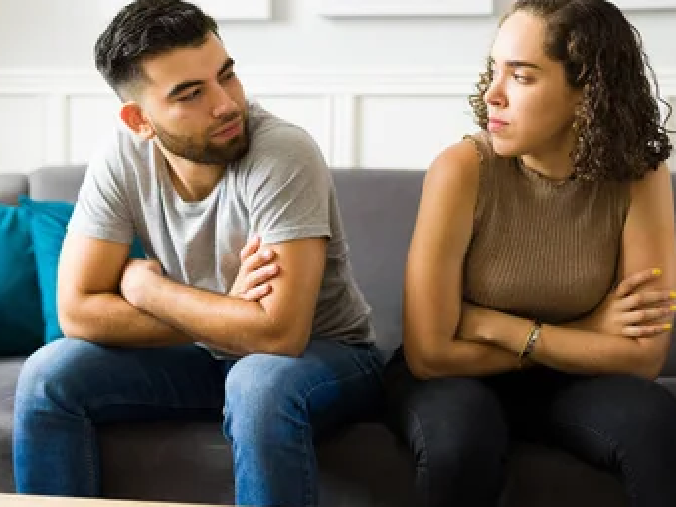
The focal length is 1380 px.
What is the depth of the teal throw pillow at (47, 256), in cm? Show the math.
Endpoints: (50, 200), (50, 342)
Physical size ≈ 28.1 cm
Size in the image = 342 - 200 = 142 px
Depth = focal length × physical size / size in the image = 1380 × 28.1 / 142 = 273.1 cm
